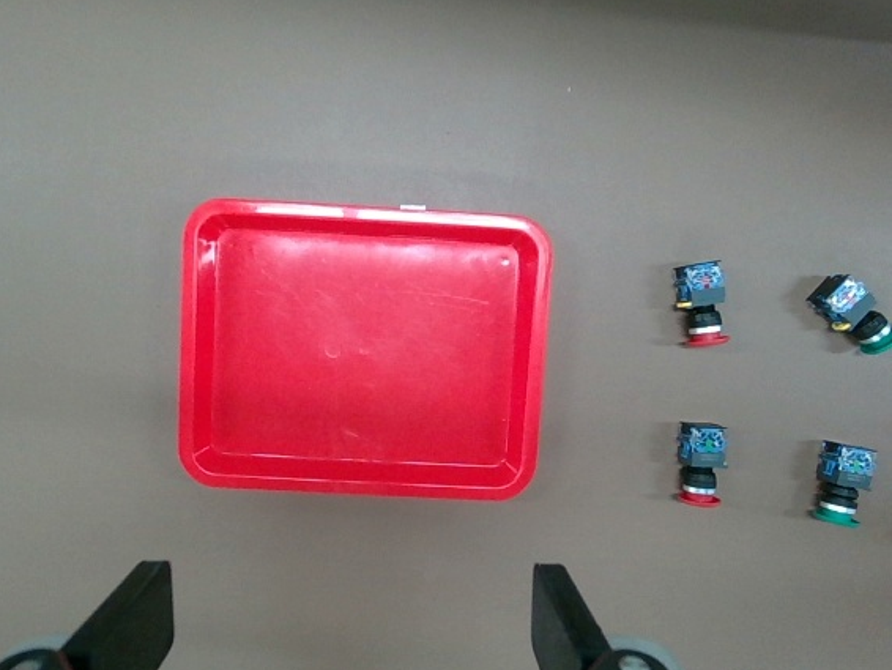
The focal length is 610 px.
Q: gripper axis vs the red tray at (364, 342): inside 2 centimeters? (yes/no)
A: no
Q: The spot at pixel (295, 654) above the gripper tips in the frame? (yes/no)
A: no
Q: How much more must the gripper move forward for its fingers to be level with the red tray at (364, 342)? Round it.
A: about 43 centimeters
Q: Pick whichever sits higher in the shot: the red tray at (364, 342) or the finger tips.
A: the red tray at (364, 342)
